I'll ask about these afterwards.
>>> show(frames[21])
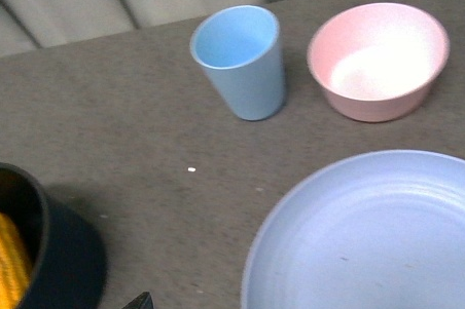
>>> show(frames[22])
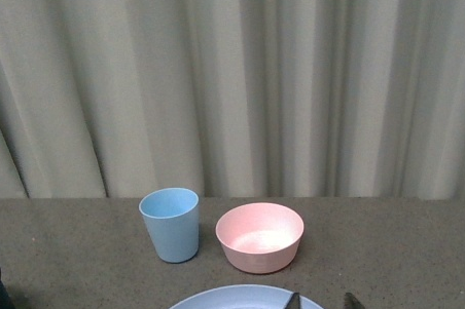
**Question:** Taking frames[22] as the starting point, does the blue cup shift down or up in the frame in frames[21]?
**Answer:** up

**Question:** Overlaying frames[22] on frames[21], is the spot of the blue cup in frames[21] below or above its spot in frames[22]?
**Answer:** above

